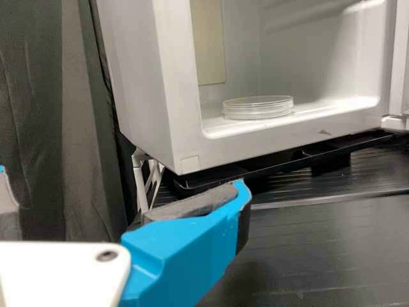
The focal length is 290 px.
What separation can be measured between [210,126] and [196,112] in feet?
0.200

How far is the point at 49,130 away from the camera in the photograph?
2.249 ft

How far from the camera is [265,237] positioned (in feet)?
0.792

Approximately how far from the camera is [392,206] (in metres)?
0.269

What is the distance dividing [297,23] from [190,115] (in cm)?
36.0

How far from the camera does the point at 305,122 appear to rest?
13.95 inches

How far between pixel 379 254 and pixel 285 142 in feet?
0.544

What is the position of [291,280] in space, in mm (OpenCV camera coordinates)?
(59, 85, 190)

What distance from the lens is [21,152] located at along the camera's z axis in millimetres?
701

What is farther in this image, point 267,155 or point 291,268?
point 267,155

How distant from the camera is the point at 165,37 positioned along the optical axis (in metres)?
0.253

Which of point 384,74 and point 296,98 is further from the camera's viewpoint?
point 296,98

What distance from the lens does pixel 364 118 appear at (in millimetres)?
400

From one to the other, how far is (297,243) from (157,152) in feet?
0.584

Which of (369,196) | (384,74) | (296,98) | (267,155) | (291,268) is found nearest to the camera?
(291,268)

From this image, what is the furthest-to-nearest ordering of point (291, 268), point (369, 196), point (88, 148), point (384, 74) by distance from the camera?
point (88, 148) → point (384, 74) → point (369, 196) → point (291, 268)

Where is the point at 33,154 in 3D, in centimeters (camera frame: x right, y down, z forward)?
(-41.0, 0.5, 70.0)

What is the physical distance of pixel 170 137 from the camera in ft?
0.922

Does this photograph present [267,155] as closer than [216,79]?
Yes

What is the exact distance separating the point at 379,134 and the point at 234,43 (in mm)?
342

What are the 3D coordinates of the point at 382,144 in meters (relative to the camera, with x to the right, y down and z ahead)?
(0.254, -0.011, 0.407)

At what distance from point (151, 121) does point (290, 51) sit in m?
0.360

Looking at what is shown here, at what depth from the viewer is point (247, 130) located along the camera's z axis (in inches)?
12.51
